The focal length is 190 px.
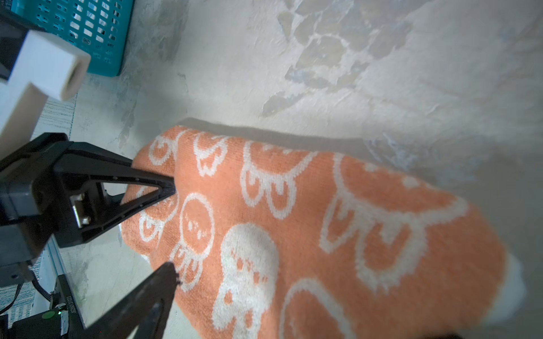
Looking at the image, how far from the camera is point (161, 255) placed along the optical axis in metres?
0.184

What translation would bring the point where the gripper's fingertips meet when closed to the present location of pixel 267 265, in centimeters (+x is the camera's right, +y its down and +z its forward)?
(0.0, 0.7, 2.4)

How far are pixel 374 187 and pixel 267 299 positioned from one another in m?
0.087

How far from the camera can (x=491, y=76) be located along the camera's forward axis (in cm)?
7.9

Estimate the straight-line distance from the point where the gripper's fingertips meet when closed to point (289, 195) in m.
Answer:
0.041

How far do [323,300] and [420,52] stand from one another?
0.402 ft

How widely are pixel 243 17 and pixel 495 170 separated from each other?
0.187m

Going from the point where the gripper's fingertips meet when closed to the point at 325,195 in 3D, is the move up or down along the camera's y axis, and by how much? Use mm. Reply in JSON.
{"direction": "up", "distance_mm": 37}

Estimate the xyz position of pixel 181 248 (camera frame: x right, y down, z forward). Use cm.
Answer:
(-7.8, 6.8, 17.1)

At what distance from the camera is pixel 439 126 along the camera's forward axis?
8.7cm

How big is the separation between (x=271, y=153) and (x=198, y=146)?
0.228ft

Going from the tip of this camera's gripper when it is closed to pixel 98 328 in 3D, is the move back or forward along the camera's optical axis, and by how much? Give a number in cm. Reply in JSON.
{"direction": "back", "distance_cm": 3.6}

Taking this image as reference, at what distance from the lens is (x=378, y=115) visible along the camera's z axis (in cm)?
10.1

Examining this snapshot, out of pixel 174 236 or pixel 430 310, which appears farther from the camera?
pixel 174 236

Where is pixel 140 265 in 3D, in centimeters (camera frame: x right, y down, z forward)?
(-15.1, 11.0, 22.7)

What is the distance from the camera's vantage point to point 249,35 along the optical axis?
157mm

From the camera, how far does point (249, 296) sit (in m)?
0.124

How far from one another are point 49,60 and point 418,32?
213 mm

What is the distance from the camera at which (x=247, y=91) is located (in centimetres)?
15.4

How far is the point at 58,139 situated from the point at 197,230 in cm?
14.8

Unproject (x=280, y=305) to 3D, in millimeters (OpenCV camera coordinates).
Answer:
(7, 74, 109)

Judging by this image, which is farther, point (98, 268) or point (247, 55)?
point (98, 268)

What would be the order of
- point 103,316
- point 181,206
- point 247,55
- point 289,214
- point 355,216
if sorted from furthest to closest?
point 181,206 → point 247,55 → point 289,214 → point 355,216 → point 103,316

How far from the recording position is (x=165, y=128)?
221 mm

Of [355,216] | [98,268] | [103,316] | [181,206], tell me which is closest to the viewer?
[103,316]

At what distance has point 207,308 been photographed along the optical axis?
0.458 feet

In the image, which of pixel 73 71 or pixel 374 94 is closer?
pixel 374 94
